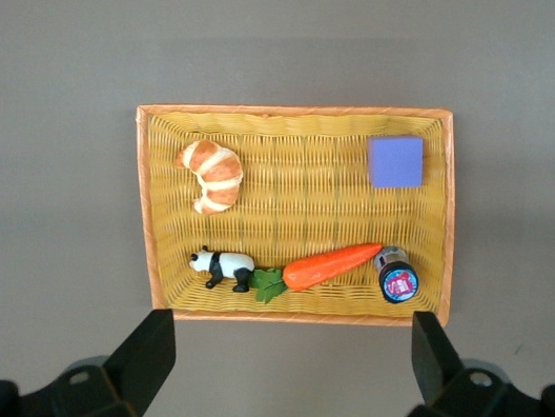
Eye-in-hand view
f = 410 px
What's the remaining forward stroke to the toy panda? ~39.0 centimeters
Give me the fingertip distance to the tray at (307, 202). ~41.5 centimeters
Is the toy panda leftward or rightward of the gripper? left
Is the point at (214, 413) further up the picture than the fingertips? no
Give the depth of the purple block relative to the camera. ~50.4 centimeters
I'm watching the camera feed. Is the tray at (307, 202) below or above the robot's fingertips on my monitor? above
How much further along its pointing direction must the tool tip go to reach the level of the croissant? ~36.6 centimeters
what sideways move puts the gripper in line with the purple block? 10.5 centimeters right
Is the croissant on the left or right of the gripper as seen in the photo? left
